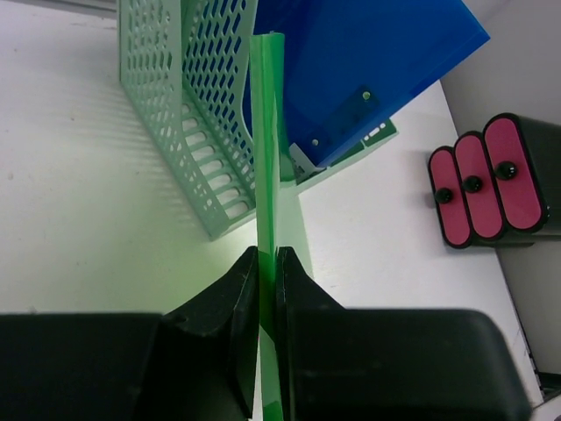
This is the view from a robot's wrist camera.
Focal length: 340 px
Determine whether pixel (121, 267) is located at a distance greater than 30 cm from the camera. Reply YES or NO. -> YES.
